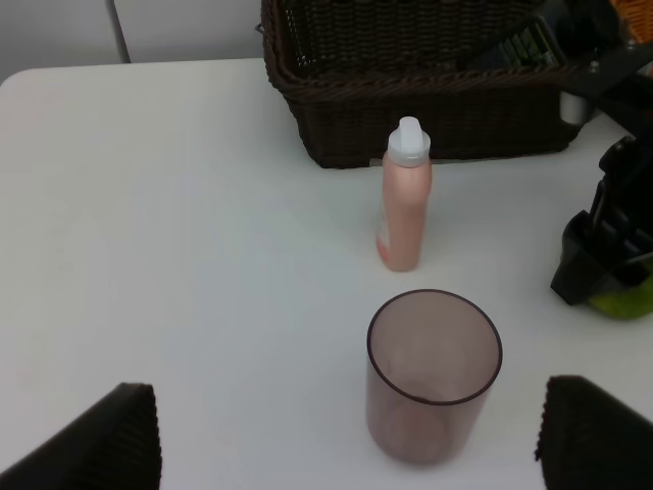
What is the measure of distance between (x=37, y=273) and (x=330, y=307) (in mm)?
221

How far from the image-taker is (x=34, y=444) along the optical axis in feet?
1.251

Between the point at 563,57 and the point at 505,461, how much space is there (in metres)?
0.305

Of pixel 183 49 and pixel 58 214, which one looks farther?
pixel 183 49

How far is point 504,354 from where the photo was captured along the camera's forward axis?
1.399 ft

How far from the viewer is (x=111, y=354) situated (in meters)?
0.423

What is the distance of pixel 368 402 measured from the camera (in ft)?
1.169

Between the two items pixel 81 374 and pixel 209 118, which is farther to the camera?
pixel 209 118

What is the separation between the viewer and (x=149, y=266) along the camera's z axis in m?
0.472

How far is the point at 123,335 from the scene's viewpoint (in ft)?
1.419

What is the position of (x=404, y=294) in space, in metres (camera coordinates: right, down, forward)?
(0.040, 0.025, 0.339)

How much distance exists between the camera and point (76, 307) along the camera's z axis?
17.61 inches

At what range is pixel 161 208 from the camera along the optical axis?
0.512 m

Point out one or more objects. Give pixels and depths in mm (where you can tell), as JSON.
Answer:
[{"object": "dark basket", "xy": [432, 132]}, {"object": "cup", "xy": [434, 373], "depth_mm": 386}, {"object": "pink bottle", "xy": [407, 204], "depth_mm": 419}, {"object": "dark grey bottle", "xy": [515, 46], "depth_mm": 503}]

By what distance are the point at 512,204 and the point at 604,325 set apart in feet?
0.415

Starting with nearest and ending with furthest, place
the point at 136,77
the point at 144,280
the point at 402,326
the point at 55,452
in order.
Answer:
the point at 55,452
the point at 402,326
the point at 144,280
the point at 136,77

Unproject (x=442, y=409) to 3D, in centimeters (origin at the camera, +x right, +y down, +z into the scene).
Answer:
(5.3, 7.7, 29.6)

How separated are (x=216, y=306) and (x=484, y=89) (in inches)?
10.10
